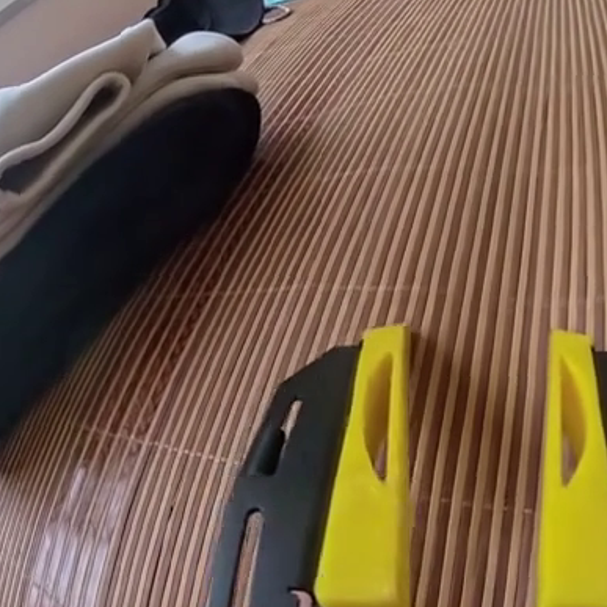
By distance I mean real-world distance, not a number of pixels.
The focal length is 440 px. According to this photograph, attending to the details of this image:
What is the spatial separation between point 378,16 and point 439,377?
47.1 cm

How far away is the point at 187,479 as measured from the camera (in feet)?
0.640

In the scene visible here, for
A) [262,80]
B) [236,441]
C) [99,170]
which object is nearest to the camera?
[236,441]

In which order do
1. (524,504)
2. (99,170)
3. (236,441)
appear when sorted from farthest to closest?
(99,170)
(236,441)
(524,504)

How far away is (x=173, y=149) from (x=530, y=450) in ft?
0.900

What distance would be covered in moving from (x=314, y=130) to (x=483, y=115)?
0.417ft

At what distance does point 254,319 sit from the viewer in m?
0.231

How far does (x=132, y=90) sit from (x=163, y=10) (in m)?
0.527

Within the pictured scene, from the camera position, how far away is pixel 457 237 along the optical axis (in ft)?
0.666

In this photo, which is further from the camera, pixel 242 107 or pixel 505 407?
pixel 242 107

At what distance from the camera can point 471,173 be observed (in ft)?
0.744

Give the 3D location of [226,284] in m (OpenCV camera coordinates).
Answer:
(-0.044, -0.011, 0.261)

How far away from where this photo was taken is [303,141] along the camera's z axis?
1.065 feet

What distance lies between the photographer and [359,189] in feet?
0.847

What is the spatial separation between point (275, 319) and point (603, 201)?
0.172 metres

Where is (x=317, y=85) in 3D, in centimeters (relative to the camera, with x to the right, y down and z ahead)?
(0.1, -19.6, 38.7)

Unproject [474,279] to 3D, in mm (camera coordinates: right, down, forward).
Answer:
(74, -11, 184)

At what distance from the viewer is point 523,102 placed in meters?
0.252

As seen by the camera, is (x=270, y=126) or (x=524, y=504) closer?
(x=524, y=504)

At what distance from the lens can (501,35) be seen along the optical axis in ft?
1.070

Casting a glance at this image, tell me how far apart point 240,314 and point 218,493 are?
0.092m

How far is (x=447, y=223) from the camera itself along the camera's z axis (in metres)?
0.211

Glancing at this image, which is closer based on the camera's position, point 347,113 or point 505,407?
point 505,407
